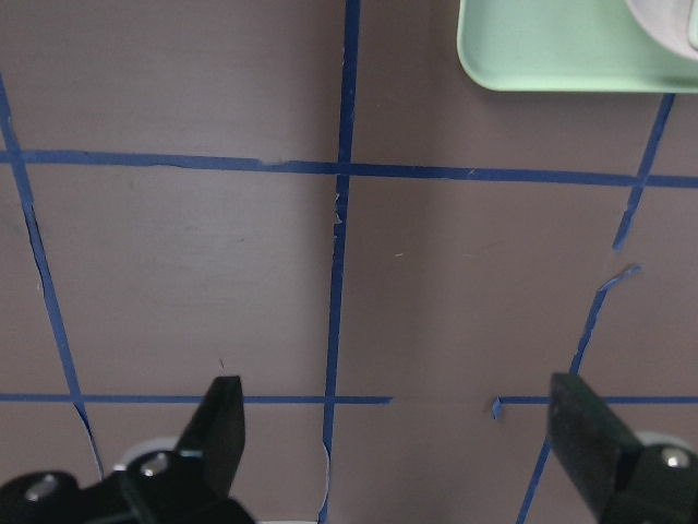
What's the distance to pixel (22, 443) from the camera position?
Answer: I'd say 50 centimetres.
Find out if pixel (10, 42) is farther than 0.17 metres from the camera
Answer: yes
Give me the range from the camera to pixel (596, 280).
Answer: 45 centimetres or so.
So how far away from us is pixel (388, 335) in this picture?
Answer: It's 46 centimetres away.
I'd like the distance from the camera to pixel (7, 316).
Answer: It's 43 centimetres away.
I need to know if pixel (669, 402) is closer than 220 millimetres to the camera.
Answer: no
